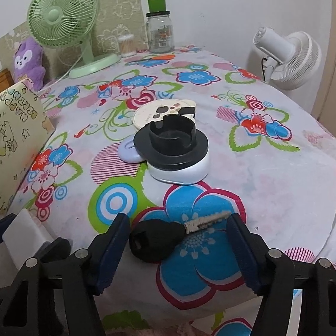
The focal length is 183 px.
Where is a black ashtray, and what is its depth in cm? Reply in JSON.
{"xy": [172, 142], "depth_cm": 13.1}
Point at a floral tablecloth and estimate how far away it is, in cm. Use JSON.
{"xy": [283, 175], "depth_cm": 14.5}
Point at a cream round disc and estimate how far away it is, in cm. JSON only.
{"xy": [156, 112], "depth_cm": 21.0}
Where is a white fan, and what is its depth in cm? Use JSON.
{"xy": [292, 56], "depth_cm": 48.8}
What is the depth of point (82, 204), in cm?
14.2
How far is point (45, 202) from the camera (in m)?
0.14
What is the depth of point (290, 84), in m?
0.54
